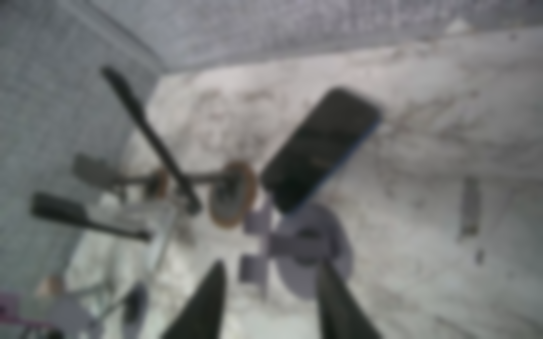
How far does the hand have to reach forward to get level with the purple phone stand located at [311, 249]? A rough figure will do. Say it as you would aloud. Six centimetres.
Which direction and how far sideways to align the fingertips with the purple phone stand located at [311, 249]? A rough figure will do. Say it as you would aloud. Four centimetres to the right.
